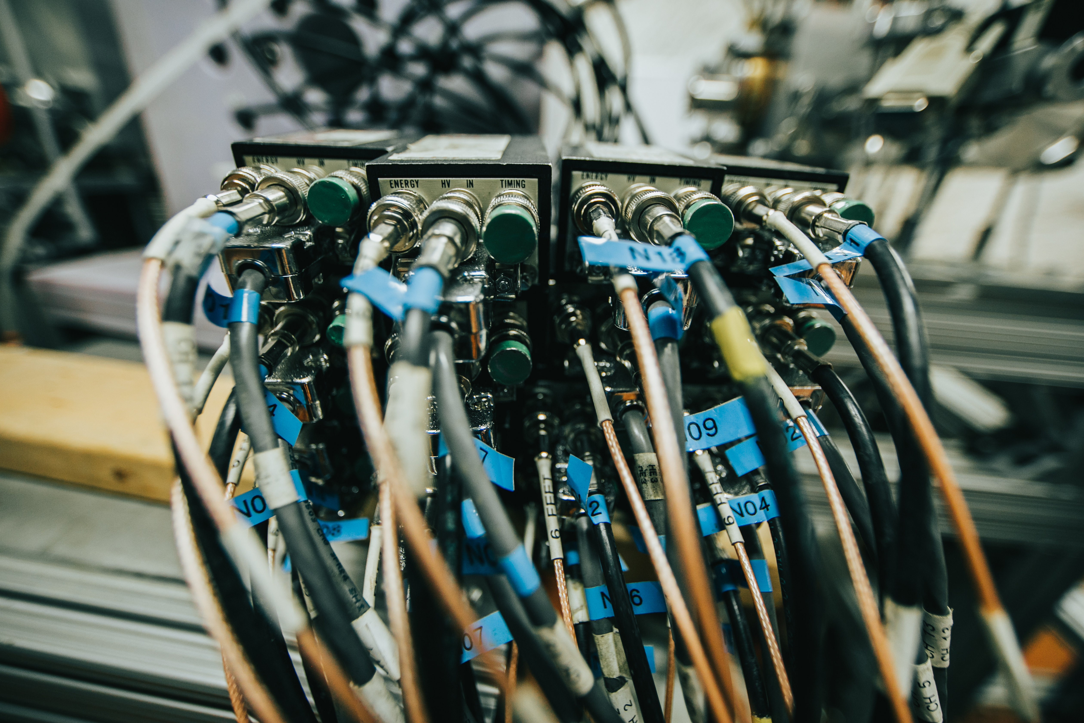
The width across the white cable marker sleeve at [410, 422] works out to 0.9 cm.
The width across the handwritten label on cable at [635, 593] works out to 1.0 cm.
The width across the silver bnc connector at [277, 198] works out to 1.7 cm.
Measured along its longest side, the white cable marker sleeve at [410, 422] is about 2.7 cm.
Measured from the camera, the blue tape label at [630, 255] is 11.8 cm away.
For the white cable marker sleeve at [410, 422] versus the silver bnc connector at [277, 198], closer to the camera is the white cable marker sleeve.
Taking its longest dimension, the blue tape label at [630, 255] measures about 2.6 cm.
